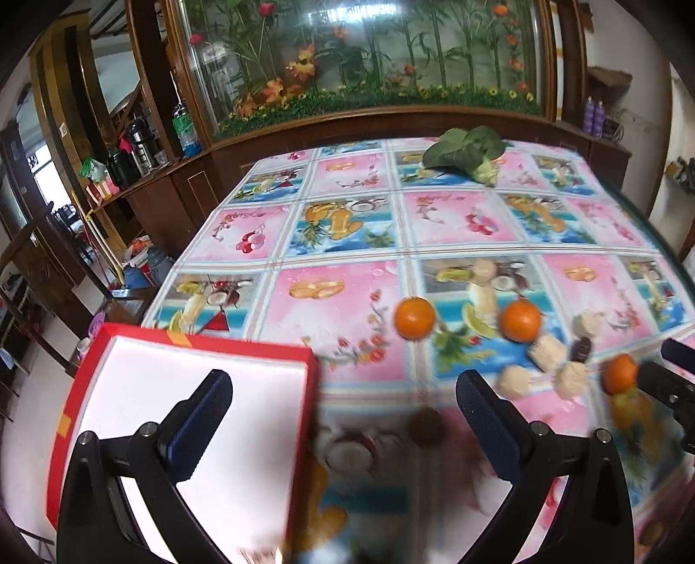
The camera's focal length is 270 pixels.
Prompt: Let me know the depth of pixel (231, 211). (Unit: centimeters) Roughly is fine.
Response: I'd estimate 39 cm.

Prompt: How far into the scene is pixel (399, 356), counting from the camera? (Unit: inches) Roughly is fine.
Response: The depth is 8 in.

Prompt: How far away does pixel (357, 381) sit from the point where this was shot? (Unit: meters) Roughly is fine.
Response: 0.19 m from the camera.

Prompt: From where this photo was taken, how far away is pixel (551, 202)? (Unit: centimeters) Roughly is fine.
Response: The depth is 31 cm.

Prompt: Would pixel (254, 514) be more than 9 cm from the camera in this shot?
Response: Yes

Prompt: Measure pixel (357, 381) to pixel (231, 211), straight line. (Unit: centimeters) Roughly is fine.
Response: Best guess: 35 cm.

